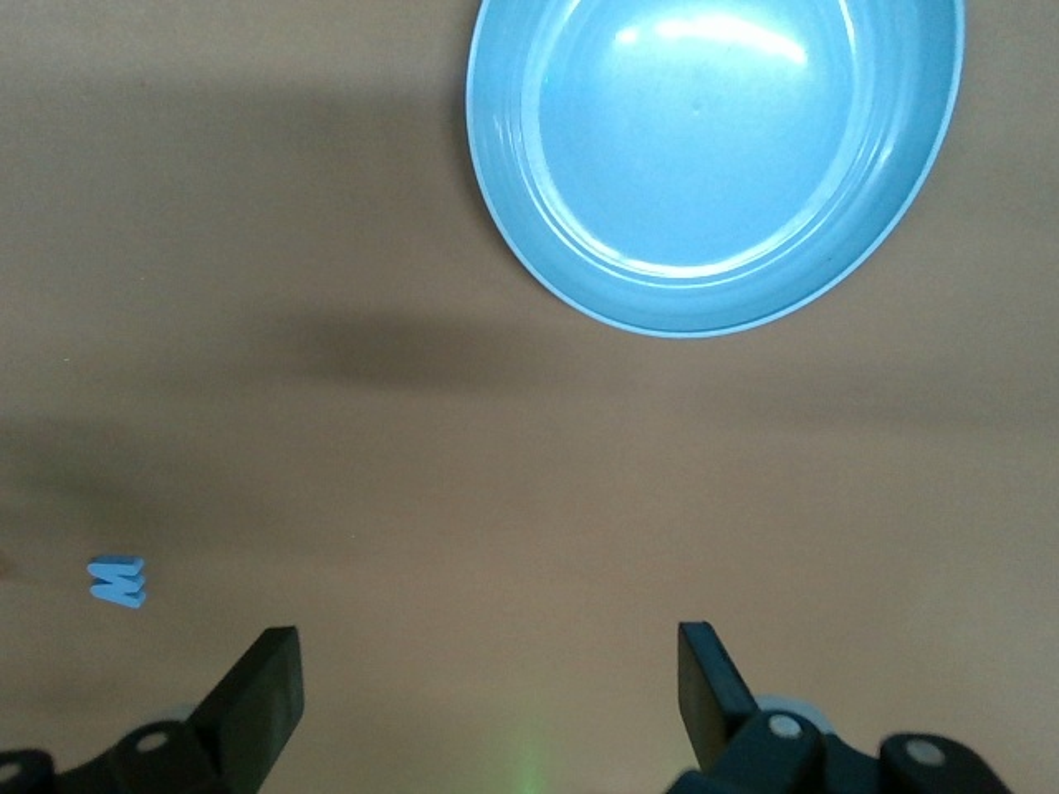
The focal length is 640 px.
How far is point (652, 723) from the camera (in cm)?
47.5
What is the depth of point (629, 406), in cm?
35.0
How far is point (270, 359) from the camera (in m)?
0.341
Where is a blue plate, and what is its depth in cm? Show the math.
Position in the image: (692, 164)
Edges: (475, 167), (929, 167)
Size in the image = 929 − 475 = 454 px
Real size ≈ 19.0 cm
Distance from the camera = focal length × real size / size in the image = 640 × 19.0 / 454 = 26.8 cm
